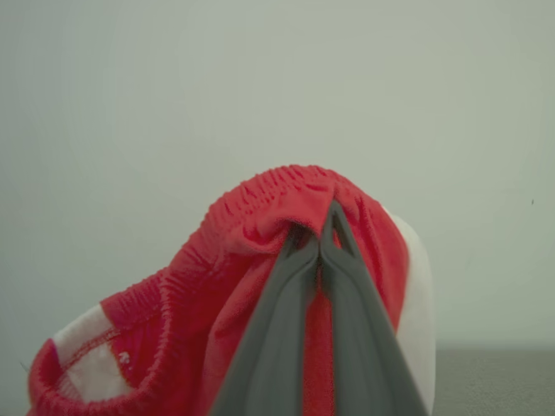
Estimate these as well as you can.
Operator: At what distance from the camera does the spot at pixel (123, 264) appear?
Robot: Depth: 53.9 cm.
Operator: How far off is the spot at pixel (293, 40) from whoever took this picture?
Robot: I'd estimate 41.3 cm.
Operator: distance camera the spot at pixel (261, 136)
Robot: Approximately 46.0 cm.
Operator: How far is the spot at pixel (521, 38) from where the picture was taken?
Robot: It's about 38.8 cm away.
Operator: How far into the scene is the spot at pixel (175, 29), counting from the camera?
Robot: About 41.9 cm.
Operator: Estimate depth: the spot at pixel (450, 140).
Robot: Roughly 44.3 cm.
